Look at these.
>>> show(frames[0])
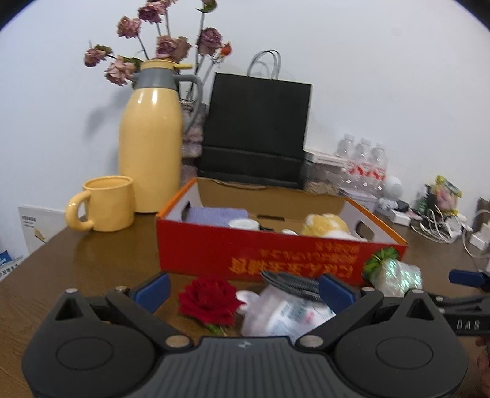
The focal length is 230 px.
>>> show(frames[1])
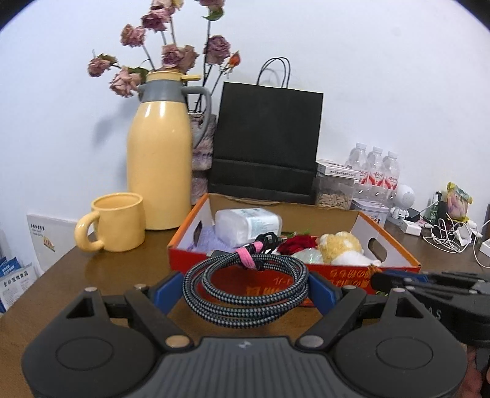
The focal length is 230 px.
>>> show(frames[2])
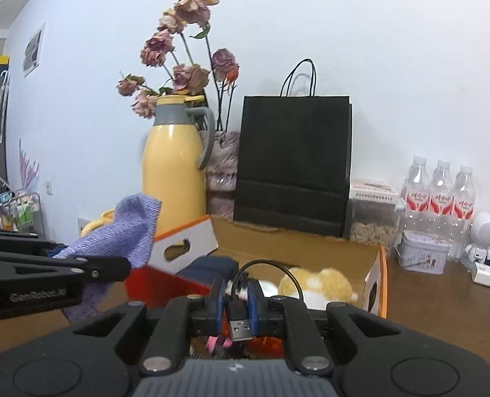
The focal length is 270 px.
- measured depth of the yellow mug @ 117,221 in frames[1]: 31.9cm
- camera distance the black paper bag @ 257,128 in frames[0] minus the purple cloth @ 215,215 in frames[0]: 17.3cm
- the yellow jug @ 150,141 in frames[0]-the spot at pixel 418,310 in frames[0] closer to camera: the spot at pixel 418,310 in frames[0]
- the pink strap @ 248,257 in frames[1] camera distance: 17.4cm
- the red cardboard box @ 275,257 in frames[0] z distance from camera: 25.4cm
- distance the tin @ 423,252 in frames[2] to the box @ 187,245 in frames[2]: 45.6cm
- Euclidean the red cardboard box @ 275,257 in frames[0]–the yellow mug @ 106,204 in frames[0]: 27.5cm
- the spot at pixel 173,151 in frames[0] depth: 42.2cm
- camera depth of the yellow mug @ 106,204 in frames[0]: 31.6cm
